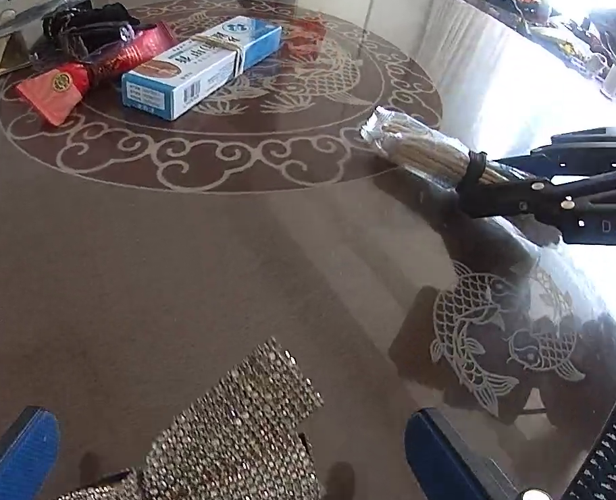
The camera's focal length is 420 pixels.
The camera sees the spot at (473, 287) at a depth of 20.0 centimetres.
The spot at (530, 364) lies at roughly 17.9 centimetres from the camera.
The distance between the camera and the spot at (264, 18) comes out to 38.0 centimetres.
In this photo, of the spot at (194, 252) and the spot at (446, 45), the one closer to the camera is the spot at (194, 252).
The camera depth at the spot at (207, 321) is 15.6 centimetres.
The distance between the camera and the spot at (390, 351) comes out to 16.6 centimetres.
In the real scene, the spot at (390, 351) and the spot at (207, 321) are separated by 7.5 centimetres, point to point.
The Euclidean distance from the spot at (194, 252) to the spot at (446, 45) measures 43.6 centimetres.
